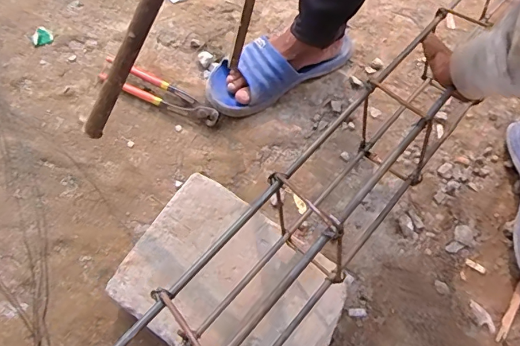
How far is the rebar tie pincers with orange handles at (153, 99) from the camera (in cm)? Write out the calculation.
Endpoints: (128, 74), (219, 119)
True size: about 17.3 cm
Apparent size = sqrt((219 - 128)^2 + (119 - 74)^2) = 102 px
Focal length: about 430 px
Distance = focal length * true size / apparent size = 430 * 17.3 / 102 = 72.9 cm
